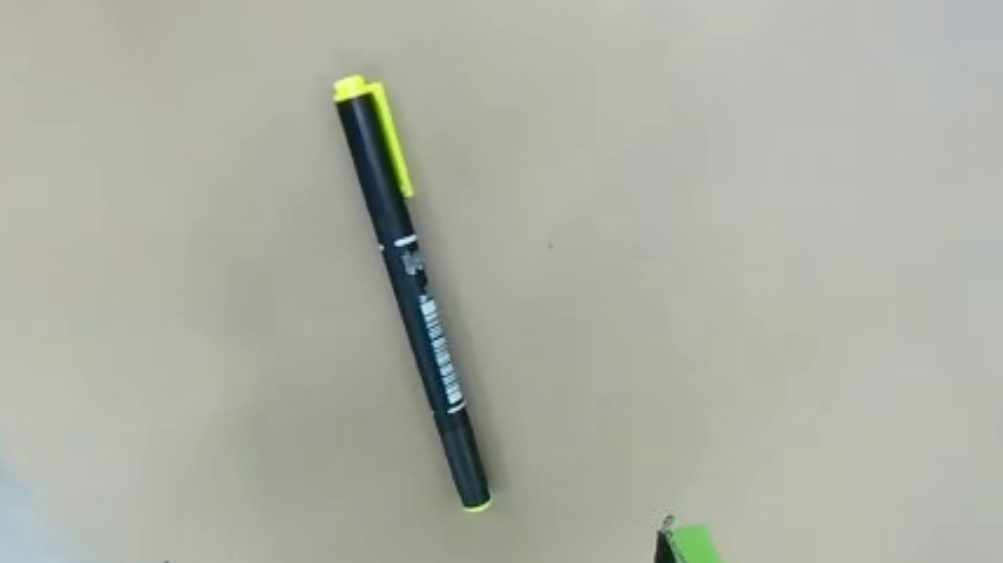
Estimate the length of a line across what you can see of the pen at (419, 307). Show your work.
Actual span ≈ 13.6 cm
Edges: (353, 75), (478, 511)
Apparent span = √((478 − 353)² + (511 − 75)²) = 454 px
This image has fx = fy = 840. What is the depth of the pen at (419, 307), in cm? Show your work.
Distance from the camera = focal length × actual span / apparent span = 840 × 13.6 / 454 = 25.2 cm
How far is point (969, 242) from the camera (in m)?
0.215
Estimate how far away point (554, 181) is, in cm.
23.6
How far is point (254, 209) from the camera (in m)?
0.255
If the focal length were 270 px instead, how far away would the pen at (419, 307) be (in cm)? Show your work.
Distance from the camera = focal length × actual span / apparent span = 270 × 13.6 / 454 = 8.1 cm
